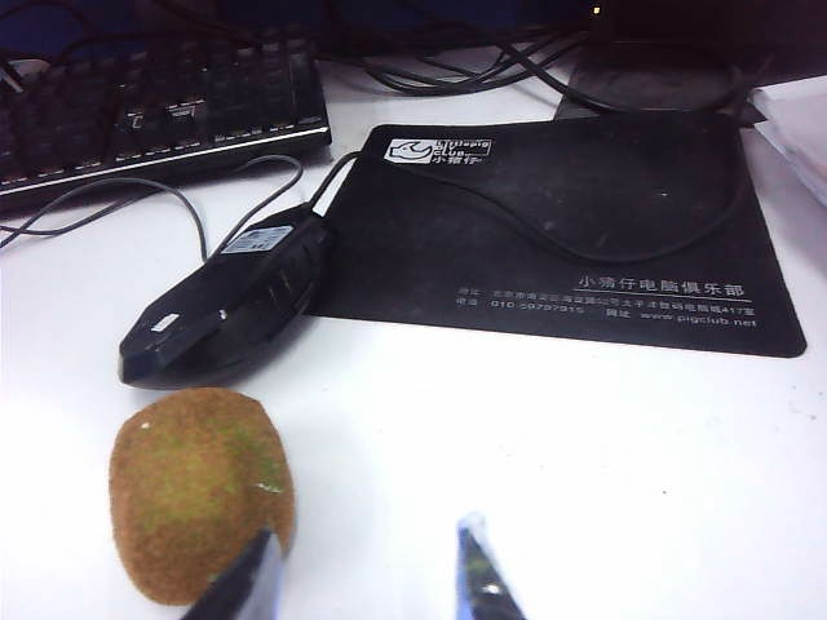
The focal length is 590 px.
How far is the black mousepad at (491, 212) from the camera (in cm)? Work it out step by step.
Physical size ≈ 24.8 cm
Edges: (332, 198), (768, 238)
Size in the image = √((768 - 332)² + (238 - 198)²) = 438 px
Depth = focal length × physical size / size in the image = 590 × 24.8 / 438 = 33.4 cm
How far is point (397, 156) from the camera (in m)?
0.406
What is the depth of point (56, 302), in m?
0.320
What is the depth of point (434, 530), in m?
0.209
